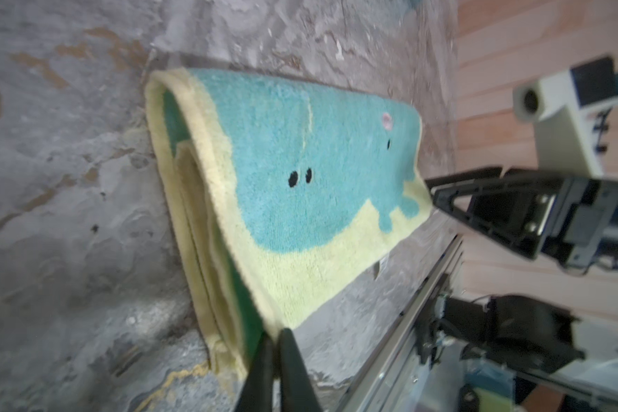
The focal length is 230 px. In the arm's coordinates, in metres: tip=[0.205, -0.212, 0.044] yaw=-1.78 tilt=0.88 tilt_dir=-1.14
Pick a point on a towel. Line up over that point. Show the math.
Towel: pixel (296, 191)
Where the gripper would land: (227, 317)
Error right in the picture ~ 0.030 m
Error up in the picture ~ 0.060 m
Picture right, in the arm's axes = (cos(yaw), sin(yaw)) = (cos(-1.78), sin(-1.78)) = (-0.208, -0.978)
Picture up, in the arm's axes = (-sin(yaw), cos(yaw)) = (0.978, -0.208)
Move = error right * picture right + error up * picture up = 0.030 * (-0.208, -0.978) + 0.060 * (0.978, -0.208) = (0.052, -0.042) m
Target = tip + move = (0.205, -0.212) + (0.052, -0.042) = (0.257, -0.254) m
Length of the move = sqrt(0.052**2 + (-0.042)**2) = 0.067 m
Lined up to begin with (within 0.02 m)? 0.067 >= 0.02, so no
